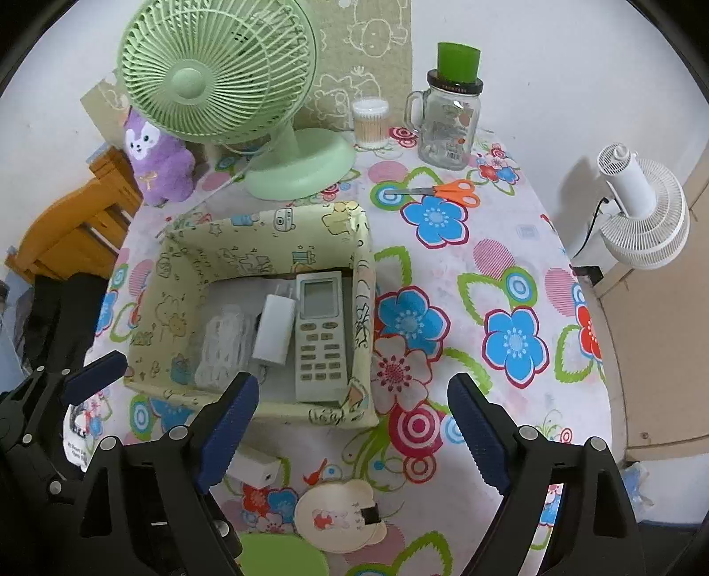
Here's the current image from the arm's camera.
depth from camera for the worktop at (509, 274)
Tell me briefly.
I'd say 0.27 m.
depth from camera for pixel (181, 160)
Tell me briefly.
I'd say 0.34 m.
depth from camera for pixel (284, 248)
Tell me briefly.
I'd say 0.24 m.
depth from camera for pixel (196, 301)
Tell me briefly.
I'd say 0.26 m.
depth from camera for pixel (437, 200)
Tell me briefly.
I'd say 0.33 m.
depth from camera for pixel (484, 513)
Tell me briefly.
I'd say 0.18 m.
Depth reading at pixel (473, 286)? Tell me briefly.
I'd say 0.27 m.
